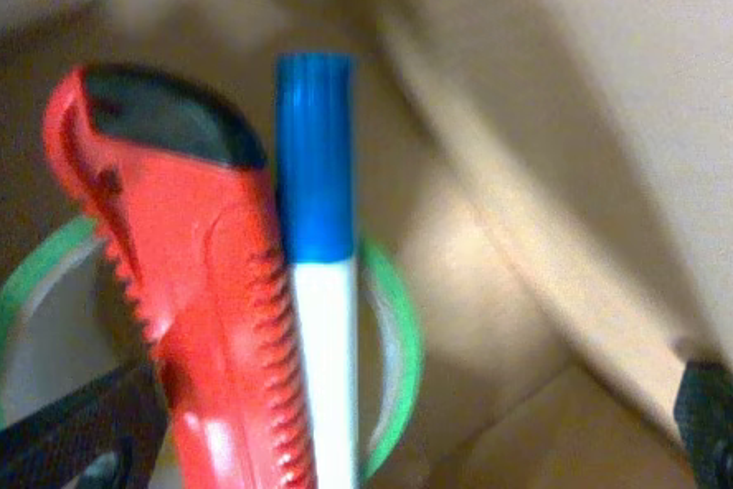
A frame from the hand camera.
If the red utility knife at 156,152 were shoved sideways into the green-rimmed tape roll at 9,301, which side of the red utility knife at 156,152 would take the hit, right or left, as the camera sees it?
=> left
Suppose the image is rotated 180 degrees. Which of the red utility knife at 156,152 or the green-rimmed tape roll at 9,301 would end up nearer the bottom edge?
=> the red utility knife
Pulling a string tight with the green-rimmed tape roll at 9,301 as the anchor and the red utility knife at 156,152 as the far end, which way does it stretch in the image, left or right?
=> right
